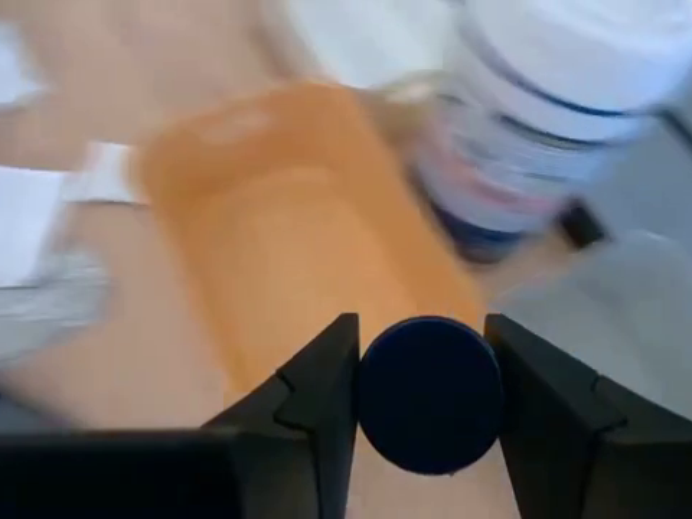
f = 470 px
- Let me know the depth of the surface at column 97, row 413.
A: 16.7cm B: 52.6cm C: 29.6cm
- C
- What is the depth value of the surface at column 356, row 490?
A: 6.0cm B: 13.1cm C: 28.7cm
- C
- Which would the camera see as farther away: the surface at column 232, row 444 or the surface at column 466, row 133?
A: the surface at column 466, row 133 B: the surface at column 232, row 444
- A
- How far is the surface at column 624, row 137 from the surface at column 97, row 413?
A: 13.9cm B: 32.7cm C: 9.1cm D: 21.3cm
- B
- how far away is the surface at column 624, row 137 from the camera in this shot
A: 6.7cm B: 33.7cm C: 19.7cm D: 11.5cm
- C
